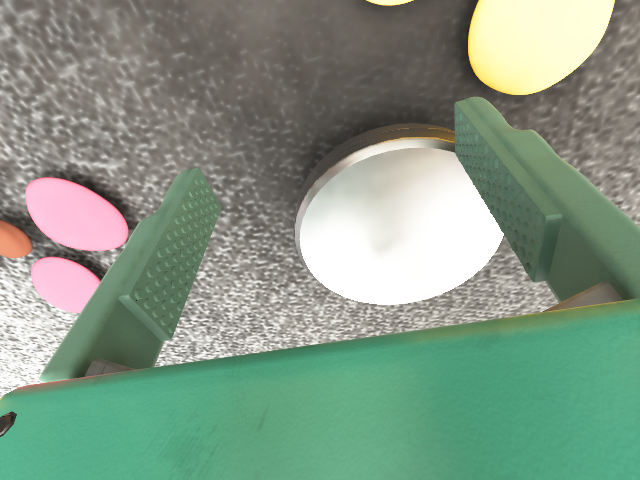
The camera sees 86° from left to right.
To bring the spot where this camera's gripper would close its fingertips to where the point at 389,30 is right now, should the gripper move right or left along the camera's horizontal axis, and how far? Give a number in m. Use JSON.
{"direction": "right", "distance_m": 0.028}

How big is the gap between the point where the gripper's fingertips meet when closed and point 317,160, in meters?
0.046

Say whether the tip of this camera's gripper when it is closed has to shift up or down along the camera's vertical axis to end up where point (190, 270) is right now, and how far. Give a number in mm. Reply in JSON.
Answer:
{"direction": "down", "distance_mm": 44}

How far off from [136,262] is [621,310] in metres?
0.110

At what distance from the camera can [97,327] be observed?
85 mm

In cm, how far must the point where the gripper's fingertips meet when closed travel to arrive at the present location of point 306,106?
4.2

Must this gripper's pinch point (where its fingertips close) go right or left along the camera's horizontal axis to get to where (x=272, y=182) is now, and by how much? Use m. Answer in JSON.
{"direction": "left", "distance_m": 0.029}

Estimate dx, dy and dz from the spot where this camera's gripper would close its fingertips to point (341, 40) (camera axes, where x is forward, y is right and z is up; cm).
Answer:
(0.7, 0.7, 5.4)

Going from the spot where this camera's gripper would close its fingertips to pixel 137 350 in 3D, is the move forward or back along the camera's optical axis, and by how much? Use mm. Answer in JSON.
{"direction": "back", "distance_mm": 46}

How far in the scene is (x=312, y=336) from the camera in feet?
0.977

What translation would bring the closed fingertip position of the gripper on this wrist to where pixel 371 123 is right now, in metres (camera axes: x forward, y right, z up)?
(0.031, 0.024, 0.026)

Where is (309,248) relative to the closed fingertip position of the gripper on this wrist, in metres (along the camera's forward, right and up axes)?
(0.032, -0.007, -0.037)

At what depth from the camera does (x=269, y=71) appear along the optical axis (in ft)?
0.518

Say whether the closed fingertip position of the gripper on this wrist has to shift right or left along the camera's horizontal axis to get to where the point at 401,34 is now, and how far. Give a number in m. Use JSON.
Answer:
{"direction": "right", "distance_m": 0.033}

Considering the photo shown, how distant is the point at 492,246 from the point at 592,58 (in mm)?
94

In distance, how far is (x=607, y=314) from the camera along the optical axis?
0.043 metres

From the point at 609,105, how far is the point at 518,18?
7.5 cm

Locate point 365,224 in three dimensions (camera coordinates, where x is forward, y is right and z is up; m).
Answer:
(0.163, 0.022, 0.007)

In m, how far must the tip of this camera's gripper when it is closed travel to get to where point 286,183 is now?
0.058

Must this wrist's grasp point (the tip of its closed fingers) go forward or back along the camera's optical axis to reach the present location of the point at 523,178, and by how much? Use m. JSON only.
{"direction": "back", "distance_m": 0.057}
